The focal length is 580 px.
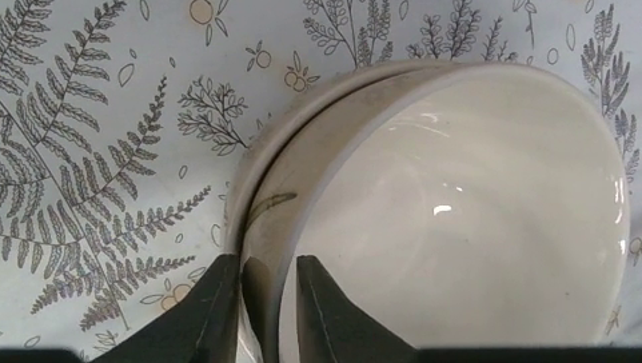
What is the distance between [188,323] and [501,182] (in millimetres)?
134

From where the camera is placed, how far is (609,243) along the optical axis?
0.181 m

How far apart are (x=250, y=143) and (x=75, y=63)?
67mm

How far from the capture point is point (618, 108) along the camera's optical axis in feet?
0.900

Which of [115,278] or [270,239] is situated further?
[115,278]

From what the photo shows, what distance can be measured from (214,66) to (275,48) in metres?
0.023

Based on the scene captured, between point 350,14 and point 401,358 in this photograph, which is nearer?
point 401,358

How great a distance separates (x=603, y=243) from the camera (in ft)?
0.596

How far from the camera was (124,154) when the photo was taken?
0.198 meters

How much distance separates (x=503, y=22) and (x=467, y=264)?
102 millimetres

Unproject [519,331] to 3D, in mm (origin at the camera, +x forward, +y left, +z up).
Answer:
(195, -66, -50)

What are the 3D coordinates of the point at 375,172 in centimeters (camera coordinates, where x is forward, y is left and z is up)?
(20.4, -1.9, 0.3)

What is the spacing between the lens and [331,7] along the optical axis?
0.211m

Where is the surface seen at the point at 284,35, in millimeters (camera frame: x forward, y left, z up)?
(207, 13, 53)

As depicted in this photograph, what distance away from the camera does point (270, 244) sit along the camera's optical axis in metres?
0.131

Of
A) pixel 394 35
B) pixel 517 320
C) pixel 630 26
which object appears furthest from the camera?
pixel 630 26

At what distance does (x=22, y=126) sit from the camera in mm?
183

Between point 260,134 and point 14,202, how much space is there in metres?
0.089

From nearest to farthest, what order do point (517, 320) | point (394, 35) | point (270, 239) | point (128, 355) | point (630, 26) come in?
point (128, 355), point (270, 239), point (517, 320), point (394, 35), point (630, 26)

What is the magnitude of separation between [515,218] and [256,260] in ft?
0.338

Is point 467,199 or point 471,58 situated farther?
point 471,58

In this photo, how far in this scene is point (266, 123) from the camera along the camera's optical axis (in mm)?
213

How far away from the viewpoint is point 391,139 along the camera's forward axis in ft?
0.655
